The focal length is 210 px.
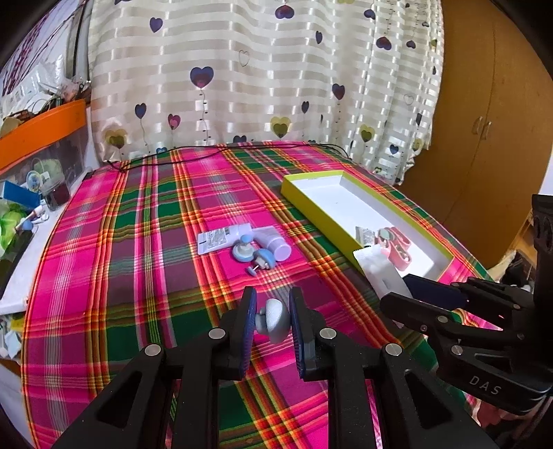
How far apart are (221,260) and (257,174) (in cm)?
24.2

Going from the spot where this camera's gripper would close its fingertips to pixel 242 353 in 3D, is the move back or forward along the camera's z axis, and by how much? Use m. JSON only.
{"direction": "back", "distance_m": 0.057}

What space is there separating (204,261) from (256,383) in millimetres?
146

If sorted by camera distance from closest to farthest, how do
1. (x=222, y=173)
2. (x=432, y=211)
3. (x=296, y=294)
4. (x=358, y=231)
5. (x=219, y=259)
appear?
1. (x=296, y=294)
2. (x=219, y=259)
3. (x=358, y=231)
4. (x=222, y=173)
5. (x=432, y=211)

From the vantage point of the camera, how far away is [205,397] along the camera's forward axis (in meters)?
0.047

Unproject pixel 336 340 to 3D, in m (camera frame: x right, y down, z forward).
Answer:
(0.024, 0.041, 0.075)

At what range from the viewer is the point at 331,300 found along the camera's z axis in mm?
217

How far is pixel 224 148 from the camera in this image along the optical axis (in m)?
0.540

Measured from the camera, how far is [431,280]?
134mm

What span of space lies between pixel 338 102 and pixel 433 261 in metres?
0.677

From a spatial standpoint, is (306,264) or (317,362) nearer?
(317,362)

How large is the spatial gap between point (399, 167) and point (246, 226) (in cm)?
99.6

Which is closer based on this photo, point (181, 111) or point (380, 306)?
point (380, 306)

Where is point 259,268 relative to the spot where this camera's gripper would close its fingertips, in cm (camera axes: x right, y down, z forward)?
(-1.8, 0.0, 10.8)

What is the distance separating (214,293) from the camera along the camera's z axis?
20.7cm

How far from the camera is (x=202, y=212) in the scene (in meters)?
0.305

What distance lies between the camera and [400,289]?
0.473 ft

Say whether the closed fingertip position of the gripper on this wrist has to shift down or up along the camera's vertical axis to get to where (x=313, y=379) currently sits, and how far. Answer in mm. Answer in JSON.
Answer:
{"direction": "down", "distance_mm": 19}

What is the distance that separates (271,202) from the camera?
1.139 feet

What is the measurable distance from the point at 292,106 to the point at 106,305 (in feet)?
2.305

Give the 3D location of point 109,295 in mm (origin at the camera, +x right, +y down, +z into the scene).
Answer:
(-184, 65, 178)

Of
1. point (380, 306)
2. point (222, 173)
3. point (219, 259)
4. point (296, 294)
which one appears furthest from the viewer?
point (222, 173)

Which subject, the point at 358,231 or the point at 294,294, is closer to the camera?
the point at 294,294

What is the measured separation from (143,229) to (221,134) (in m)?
0.422

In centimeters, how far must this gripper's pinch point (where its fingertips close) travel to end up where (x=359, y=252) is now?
7.6

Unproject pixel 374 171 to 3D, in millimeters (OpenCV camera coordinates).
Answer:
(491, -329, 942)

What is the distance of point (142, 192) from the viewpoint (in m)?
0.336
